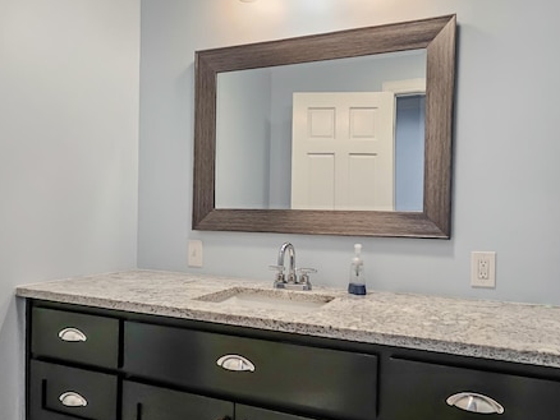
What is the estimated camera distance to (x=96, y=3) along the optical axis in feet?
6.48

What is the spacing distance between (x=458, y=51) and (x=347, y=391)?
48.0 inches

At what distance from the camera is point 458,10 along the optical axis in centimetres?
155

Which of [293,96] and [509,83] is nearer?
[509,83]

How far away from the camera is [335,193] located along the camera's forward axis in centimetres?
177

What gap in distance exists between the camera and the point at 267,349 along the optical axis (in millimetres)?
1211

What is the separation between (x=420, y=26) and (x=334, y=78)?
0.37m

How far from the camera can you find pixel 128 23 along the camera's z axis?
215cm

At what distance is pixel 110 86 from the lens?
2052 mm

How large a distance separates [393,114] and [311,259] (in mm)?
659

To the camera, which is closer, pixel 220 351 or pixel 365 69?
pixel 220 351

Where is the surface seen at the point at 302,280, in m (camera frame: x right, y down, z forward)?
(0.09, 0.28, 1.75)

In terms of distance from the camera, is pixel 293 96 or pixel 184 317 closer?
pixel 184 317

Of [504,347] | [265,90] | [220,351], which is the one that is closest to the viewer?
[504,347]

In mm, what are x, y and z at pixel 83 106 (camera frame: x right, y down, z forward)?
(-814, -431, 1925)

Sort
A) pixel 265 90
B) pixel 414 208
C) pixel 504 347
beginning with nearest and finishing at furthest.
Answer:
pixel 504 347 < pixel 414 208 < pixel 265 90

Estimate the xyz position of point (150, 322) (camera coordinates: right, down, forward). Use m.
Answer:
(-0.40, 0.35, 1.41)

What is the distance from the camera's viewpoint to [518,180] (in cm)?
146

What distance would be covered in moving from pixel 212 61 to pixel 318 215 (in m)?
0.85

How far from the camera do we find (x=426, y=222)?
1577 mm

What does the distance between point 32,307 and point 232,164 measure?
0.94m

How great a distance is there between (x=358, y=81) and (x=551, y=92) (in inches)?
26.8

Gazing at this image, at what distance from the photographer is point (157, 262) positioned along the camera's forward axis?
7.03 ft
